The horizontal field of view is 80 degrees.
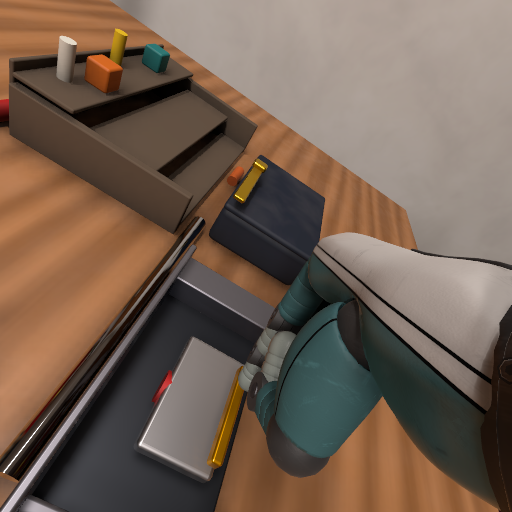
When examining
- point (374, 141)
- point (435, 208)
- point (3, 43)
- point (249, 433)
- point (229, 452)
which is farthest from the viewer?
point (435, 208)

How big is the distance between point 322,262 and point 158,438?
0.479ft

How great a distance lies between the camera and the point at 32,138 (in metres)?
0.302

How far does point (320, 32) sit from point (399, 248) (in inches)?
46.91

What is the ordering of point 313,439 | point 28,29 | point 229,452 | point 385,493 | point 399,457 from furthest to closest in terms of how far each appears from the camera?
point 28,29 → point 399,457 → point 385,493 → point 229,452 → point 313,439

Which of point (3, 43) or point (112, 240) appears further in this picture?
point (3, 43)

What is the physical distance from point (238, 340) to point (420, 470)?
0.225m

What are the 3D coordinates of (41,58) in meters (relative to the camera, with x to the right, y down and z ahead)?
(-0.205, -0.188, 0.289)

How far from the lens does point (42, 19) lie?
1.618 feet

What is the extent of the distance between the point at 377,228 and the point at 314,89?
72.7 centimetres

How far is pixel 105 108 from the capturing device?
16.64 inches

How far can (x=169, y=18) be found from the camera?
1.093 meters

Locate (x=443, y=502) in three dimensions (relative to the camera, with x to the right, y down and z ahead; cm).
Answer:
(17.9, 23.5, 28.9)

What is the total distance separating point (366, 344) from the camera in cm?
7.5

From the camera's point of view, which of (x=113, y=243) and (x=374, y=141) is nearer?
(x=113, y=243)

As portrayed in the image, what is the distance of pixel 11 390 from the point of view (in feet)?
0.603

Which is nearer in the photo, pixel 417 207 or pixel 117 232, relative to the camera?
pixel 117 232

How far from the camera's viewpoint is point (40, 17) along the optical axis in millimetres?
494

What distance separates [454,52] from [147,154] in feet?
3.653

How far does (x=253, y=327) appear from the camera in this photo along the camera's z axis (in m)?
0.266

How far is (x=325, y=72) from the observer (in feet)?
3.530

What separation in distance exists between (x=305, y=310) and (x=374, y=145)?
1207 millimetres

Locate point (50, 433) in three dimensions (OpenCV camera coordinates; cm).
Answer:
(-11.6, 10.0, 17.1)
